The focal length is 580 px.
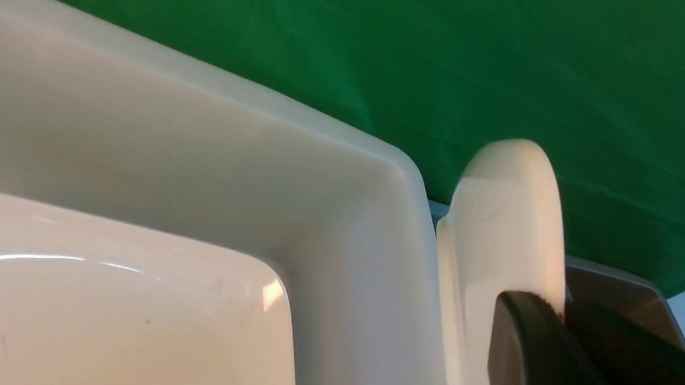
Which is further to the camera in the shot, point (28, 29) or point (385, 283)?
point (385, 283)

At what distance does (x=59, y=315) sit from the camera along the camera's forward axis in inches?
12.39

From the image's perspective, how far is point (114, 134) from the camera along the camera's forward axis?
36.2cm

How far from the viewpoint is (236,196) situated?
0.429 m

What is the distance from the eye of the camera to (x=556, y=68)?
42.3 centimetres

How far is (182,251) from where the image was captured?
0.365m

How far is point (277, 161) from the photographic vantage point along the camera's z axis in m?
0.400

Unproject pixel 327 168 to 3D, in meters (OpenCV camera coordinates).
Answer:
(-0.011, -0.017, 0.416)

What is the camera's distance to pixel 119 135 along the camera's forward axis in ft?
1.188

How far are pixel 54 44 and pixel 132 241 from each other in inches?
4.66

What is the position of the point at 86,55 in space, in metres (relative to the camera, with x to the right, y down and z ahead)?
(-0.140, -0.075, 0.317)

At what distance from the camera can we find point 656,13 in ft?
1.286

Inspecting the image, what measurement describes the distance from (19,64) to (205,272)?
159mm

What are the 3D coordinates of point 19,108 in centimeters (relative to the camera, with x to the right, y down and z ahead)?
(-18.5, -4.8, 33.2)

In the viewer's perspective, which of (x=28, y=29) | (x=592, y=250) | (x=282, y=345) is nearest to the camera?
(x=28, y=29)

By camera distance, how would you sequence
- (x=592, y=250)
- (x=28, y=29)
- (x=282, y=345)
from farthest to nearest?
(x=592, y=250) → (x=282, y=345) → (x=28, y=29)

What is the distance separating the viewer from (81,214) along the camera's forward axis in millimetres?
336

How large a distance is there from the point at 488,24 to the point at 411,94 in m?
0.073

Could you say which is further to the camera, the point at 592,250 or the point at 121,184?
the point at 592,250

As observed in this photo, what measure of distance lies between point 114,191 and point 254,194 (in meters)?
0.097

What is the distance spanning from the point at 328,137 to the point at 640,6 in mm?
221

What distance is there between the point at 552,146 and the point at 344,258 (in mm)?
205
